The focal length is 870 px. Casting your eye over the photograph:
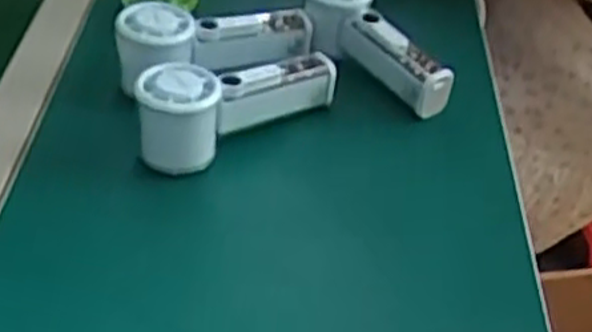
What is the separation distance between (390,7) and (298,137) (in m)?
0.26

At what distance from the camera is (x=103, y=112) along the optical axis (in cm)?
65.1

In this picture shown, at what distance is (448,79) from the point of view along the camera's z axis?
0.64 meters

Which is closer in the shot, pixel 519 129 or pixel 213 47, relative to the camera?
pixel 213 47

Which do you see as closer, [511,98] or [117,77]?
[117,77]

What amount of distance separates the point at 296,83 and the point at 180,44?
0.09 meters

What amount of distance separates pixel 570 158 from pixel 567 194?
0.154 feet

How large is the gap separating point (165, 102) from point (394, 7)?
0.35 m

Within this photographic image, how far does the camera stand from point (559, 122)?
92.6 cm

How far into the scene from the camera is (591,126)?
92.9 cm

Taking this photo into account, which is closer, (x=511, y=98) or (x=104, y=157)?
(x=104, y=157)

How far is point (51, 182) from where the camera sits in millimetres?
598

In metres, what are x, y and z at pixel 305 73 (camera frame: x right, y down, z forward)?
(0.007, -0.067, 0.632)

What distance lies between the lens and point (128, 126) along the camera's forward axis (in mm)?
651

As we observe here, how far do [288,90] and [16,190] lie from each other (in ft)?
0.65

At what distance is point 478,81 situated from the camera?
656mm

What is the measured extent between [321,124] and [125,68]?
0.15 metres

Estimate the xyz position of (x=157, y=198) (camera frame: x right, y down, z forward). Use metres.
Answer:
(-0.095, 0.023, 0.606)

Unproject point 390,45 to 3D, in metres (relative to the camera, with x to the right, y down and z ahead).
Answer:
(0.071, -0.090, 0.648)

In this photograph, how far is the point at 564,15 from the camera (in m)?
0.88

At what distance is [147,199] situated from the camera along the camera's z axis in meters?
0.60
